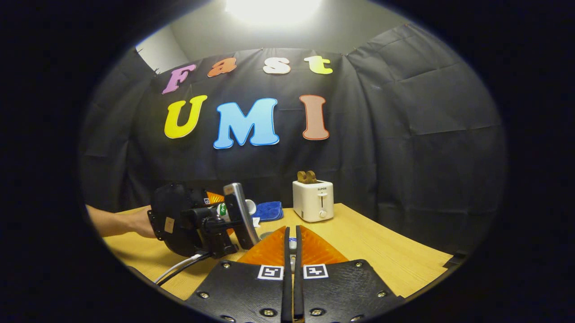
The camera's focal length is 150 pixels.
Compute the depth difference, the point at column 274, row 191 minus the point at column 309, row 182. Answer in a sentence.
From the viewpoint, the point at column 274, row 191 is farther than the point at column 309, row 182 by approximately 13.9 cm.
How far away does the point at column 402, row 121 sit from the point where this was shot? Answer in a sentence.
The camera depth at the point at column 402, row 121 is 49.1 cm.
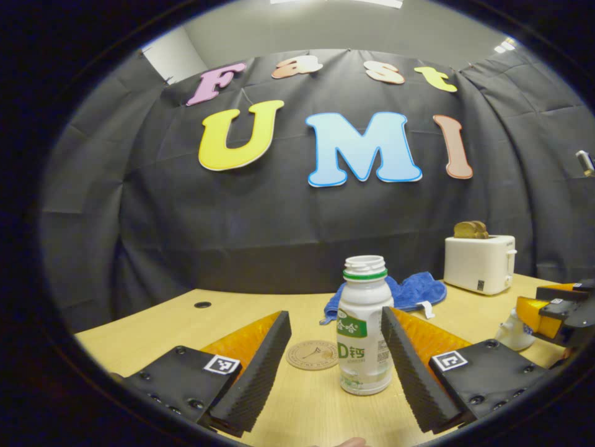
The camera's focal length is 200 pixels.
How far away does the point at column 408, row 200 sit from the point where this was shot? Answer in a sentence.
The camera depth at the point at column 408, row 200 is 56.3 cm.
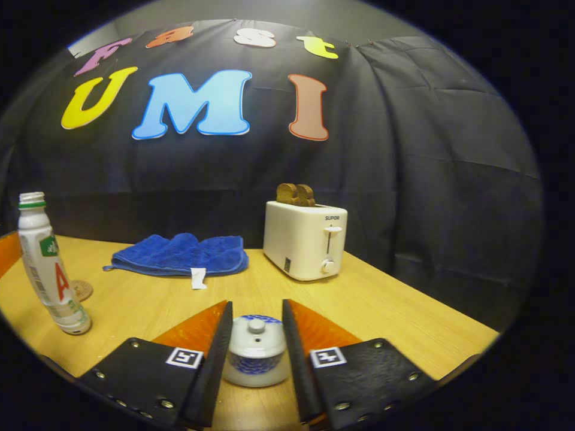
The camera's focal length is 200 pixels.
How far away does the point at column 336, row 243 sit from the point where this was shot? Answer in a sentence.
The camera depth at the point at column 336, row 243 is 37.9 cm.
